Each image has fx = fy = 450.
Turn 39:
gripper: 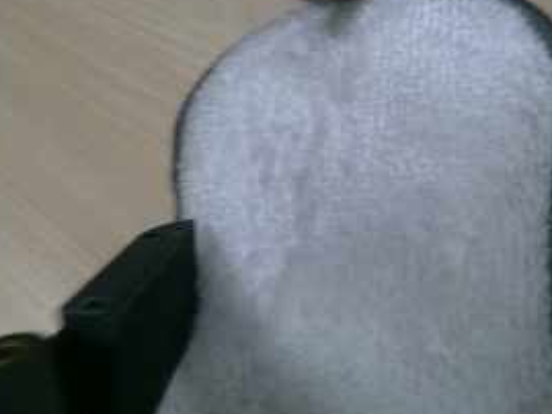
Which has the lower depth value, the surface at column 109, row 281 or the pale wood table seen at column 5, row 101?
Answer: The surface at column 109, row 281, I think.
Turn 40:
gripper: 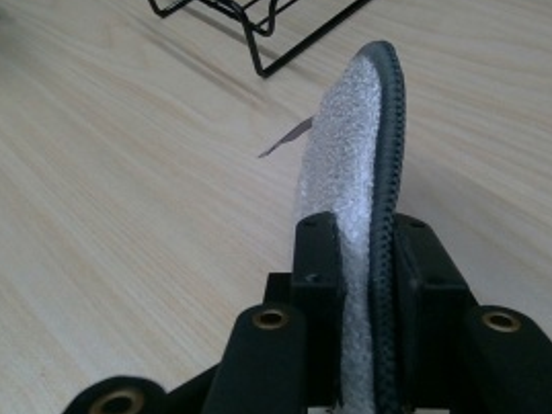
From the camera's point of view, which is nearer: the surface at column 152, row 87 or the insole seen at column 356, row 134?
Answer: The insole seen at column 356, row 134 is nearer the lens.
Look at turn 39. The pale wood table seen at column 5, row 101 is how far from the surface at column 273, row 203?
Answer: Close to 10.1 centimeters.
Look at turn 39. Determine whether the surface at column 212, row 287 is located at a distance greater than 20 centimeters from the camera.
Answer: no
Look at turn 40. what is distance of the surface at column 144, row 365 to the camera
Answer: 17.7 centimeters.
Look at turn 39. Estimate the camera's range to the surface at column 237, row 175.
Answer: 10.0 centimeters from the camera.
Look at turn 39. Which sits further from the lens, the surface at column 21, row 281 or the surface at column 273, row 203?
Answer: I think the surface at column 21, row 281.
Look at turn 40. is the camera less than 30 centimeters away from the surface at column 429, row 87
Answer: yes
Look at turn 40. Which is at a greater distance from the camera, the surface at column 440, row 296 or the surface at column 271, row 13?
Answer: The surface at column 271, row 13.
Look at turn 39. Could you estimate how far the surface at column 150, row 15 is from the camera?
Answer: Depth: 15.0 centimeters.
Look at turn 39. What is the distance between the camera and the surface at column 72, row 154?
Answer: 13.4 centimeters or so.
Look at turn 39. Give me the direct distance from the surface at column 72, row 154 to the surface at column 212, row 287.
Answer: The distance is about 7.0 centimeters.
